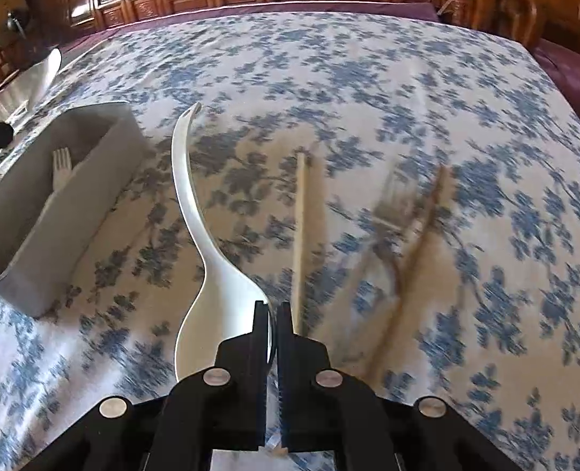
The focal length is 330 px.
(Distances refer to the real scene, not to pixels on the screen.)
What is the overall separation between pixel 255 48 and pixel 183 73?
0.117 metres

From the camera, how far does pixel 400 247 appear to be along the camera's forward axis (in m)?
0.211

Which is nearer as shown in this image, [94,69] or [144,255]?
[144,255]

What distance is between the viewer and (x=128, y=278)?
0.213 m

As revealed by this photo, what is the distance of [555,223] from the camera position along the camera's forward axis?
207mm

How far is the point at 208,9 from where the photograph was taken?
1067mm

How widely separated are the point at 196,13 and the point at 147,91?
0.988 meters

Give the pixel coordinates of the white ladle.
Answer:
[199,246]

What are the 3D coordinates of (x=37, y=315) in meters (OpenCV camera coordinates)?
(-0.193, 0.063, 0.195)

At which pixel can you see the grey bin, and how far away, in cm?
(59, 213), 20.0 cm

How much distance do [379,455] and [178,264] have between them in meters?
0.191

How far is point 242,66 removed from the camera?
0.403 m

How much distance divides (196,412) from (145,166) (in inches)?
10.84

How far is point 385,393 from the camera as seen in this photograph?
0.156 meters

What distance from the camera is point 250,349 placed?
9.3 centimetres

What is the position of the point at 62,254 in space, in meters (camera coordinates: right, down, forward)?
(-0.171, 0.015, 0.207)

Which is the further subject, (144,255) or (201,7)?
(201,7)

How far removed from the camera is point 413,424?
0.064 meters

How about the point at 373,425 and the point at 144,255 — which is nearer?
the point at 373,425
